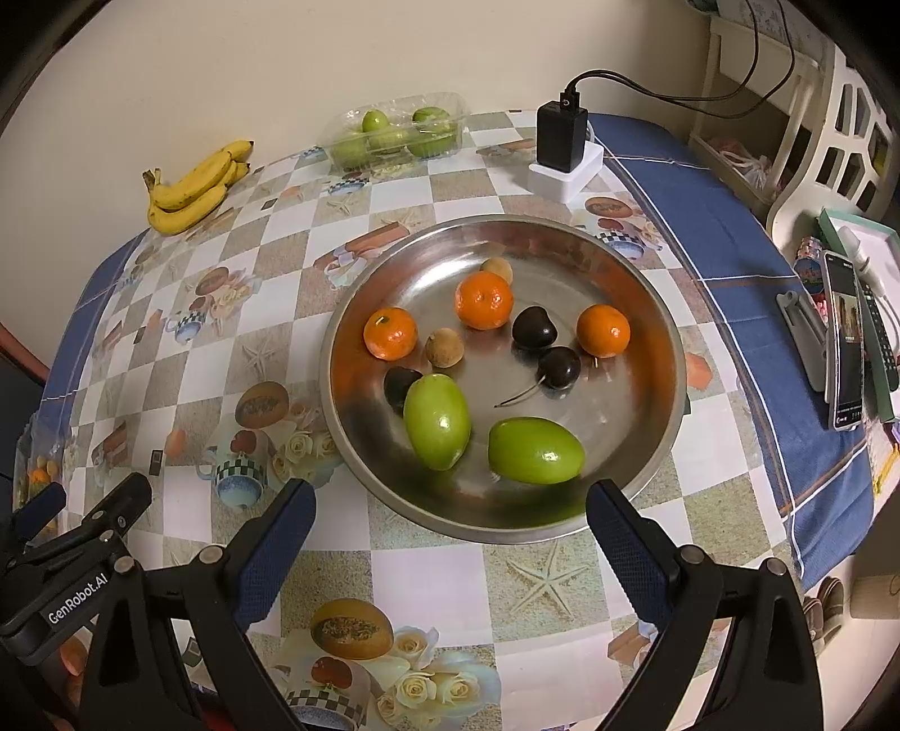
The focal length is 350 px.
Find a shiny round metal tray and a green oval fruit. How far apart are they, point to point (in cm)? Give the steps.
Shiny round metal tray: at (623, 407), depth ≈ 20.2 cm
Green oval fruit: at (535, 450), depth ≈ 17.0 cm
Difference across the image ≈ 7.1 cm
Depth difference = 20.2 − 17.0 = 3.2 cm
Total distance = √(difference across the image² + depth difference²) = √(7.1² + 3.2²) = 7.8 cm
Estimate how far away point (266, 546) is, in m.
0.073
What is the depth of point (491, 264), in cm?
23.7
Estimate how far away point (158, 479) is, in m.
0.216
